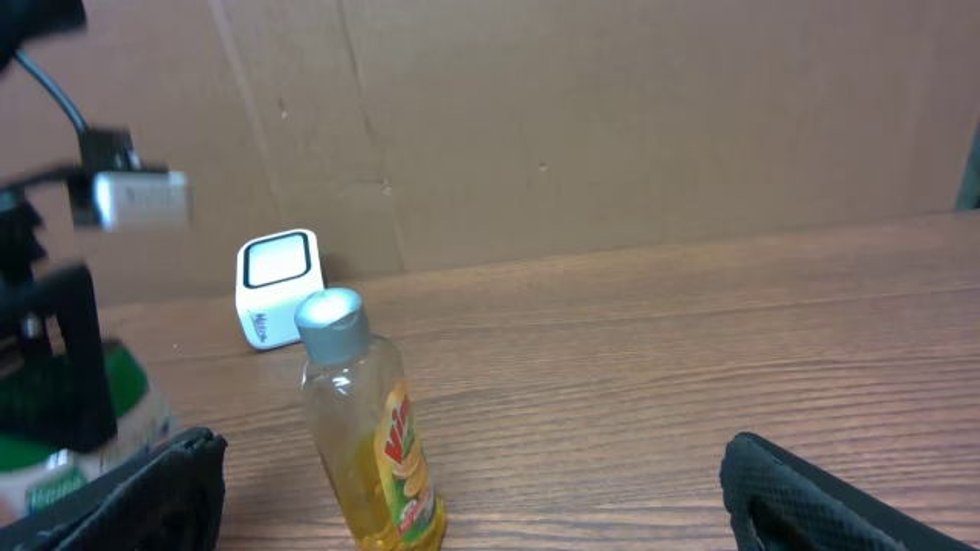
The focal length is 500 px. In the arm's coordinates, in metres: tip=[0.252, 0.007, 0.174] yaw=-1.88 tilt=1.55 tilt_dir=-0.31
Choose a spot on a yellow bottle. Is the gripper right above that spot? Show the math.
Yellow bottle: pixel (356, 389)
Where the gripper would land: below the image
Error right in the image ~ -0.070 m
Error up in the image ~ 0.112 m
Image right, in the arm's axes = (cos(yaw), sin(yaw)) = (cos(-1.88), sin(-1.88)) = (-0.304, -0.953)
Image up, in the arm's axes = (-sin(yaw), cos(yaw)) = (0.953, -0.304)
Move = error right * image right + error up * image up = -0.070 * (-0.304, -0.953) + 0.112 * (0.953, -0.304) = (0.128, 0.033) m
Target = tip + move = (0.252, 0.007) + (0.128, 0.033) = (0.380, 0.040) m
Distance to move = sqrt(0.128**2 + 0.033**2) = 0.132 m
Lined up (within 0.02 m)? 0.132 >= 0.02, so no
